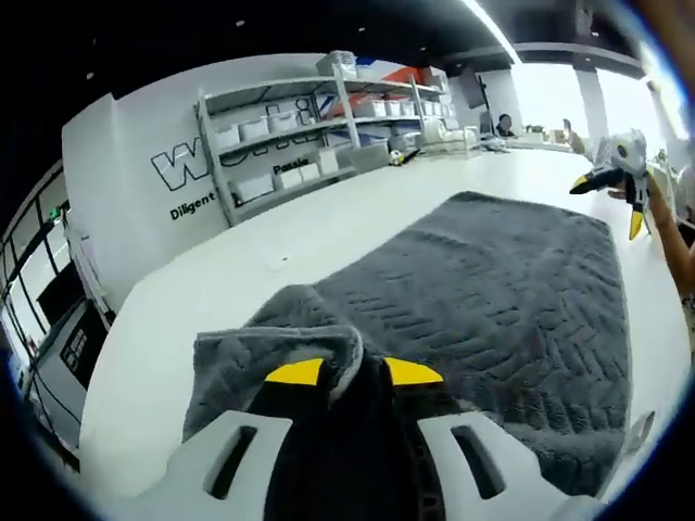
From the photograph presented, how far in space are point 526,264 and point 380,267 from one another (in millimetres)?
166

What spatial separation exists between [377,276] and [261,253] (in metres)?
0.288

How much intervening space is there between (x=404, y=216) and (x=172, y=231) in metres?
2.398

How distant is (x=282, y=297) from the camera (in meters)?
0.244

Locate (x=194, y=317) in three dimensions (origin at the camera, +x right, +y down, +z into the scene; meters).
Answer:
(-0.232, 0.086, 0.275)

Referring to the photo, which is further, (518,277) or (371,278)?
(371,278)

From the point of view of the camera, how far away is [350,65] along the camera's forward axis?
6.820 feet

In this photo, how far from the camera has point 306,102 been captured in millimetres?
2462

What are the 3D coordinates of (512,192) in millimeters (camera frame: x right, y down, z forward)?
(366, -153, 417)

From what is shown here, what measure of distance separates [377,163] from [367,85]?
5.143ft

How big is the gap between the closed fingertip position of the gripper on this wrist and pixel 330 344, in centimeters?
3.1

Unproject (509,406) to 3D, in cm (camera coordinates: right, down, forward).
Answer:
(9.1, 8.4, 8.8)

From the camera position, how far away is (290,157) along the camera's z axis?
2531 mm

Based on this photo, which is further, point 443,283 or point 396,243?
point 396,243

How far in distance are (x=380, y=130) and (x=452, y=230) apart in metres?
3.618

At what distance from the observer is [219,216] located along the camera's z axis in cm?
214.3

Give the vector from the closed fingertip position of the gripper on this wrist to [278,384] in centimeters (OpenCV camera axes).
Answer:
(-2.8, 0.1, -4.3)

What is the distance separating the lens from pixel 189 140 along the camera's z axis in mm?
1731

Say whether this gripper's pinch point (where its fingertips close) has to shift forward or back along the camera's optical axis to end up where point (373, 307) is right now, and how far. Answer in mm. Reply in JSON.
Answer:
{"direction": "forward", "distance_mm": 79}

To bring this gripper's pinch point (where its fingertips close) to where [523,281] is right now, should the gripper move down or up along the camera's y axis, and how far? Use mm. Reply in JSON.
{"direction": "up", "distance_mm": 30}

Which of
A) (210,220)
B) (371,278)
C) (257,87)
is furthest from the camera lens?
(210,220)

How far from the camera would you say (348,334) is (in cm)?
15.1

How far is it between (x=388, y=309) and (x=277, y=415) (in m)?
0.146

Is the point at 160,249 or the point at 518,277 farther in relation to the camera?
the point at 160,249

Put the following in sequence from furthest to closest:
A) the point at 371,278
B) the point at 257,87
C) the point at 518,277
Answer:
the point at 257,87
the point at 371,278
the point at 518,277

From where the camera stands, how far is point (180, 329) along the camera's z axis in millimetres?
255

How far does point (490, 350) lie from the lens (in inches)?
5.04
